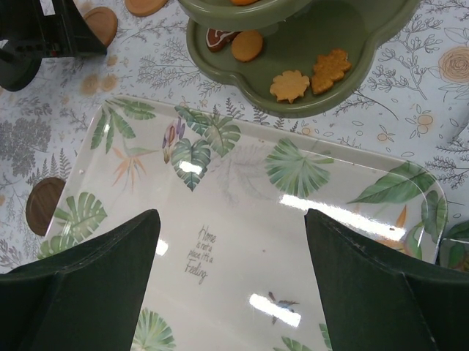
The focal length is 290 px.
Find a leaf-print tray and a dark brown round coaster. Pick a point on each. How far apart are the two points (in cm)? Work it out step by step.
Leaf-print tray: pixel (231, 184), depth ≈ 33.7 cm
Dark brown round coaster: pixel (42, 200), depth ≈ 43.9 cm
Difference across the image ≈ 29.4 cm
Depth difference = 43.9 − 33.7 = 10.2 cm
Total distance = √(difference across the image² + depth difference²) = √(29.4² + 10.2²) = 31.1 cm
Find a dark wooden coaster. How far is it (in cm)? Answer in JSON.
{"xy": [101, 21], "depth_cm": 47.3}
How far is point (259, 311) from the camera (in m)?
0.30
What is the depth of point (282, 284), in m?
0.30
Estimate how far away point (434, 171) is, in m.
0.27
